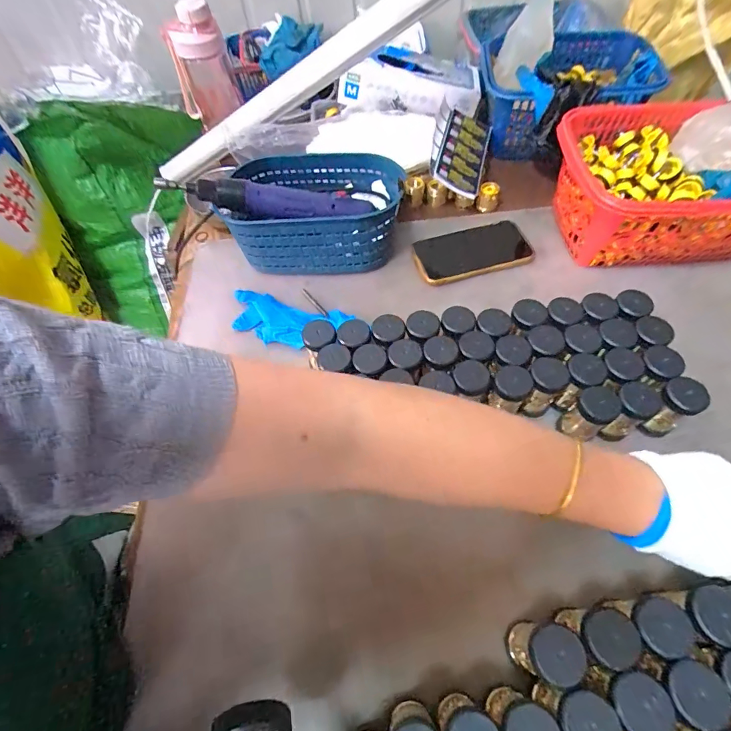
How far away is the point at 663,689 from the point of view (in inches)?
9.89

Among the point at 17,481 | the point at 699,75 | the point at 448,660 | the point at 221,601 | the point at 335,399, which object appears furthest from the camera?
the point at 699,75

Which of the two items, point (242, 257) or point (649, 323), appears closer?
point (649, 323)

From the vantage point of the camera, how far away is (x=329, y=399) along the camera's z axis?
215mm

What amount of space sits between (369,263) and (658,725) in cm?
48.2

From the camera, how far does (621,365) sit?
379 mm

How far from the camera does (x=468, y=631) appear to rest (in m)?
0.339

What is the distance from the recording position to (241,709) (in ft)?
0.762

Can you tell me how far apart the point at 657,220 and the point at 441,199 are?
286 millimetres

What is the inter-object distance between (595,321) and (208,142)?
567mm

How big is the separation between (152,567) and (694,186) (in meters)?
0.691

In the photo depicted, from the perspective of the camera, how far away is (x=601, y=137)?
0.522 metres

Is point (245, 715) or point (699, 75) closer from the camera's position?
point (245, 715)

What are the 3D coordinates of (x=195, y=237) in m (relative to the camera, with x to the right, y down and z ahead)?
(-0.256, -0.192, 0.608)

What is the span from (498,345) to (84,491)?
0.345 meters

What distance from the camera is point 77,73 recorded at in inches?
26.87

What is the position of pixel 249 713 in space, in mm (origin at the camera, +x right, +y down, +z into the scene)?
(-66, 199, 230)

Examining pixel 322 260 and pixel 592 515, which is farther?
pixel 322 260

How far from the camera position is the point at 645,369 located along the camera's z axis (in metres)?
0.376

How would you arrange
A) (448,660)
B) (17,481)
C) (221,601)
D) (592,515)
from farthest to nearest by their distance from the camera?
1. (221,601)
2. (448,660)
3. (592,515)
4. (17,481)

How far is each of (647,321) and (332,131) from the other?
18.61 inches

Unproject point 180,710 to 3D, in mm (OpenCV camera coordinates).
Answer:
(-153, 286, 334)

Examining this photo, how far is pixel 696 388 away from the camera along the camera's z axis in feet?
1.191
